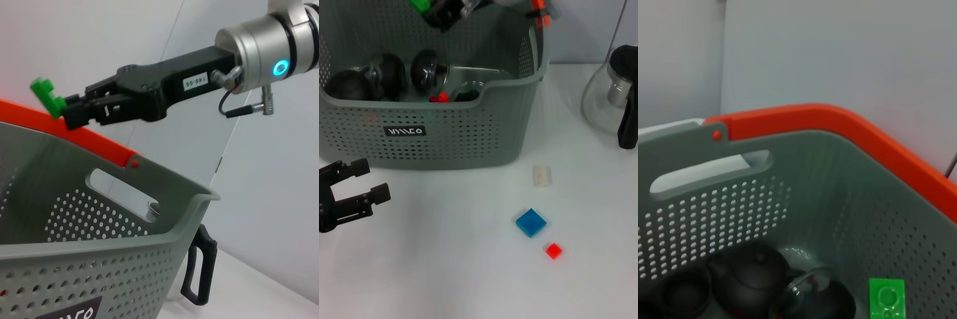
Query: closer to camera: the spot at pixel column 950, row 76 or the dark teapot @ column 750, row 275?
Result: The spot at pixel column 950, row 76
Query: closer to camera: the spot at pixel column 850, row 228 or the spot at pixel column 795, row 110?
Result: The spot at pixel column 795, row 110
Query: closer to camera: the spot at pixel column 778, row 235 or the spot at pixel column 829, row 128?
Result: The spot at pixel column 829, row 128
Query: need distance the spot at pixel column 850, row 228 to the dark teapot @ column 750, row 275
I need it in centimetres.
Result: About 11.3 centimeters
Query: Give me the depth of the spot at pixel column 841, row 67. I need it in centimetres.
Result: About 43.2 centimeters
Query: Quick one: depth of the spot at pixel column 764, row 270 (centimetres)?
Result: About 38.4 centimeters
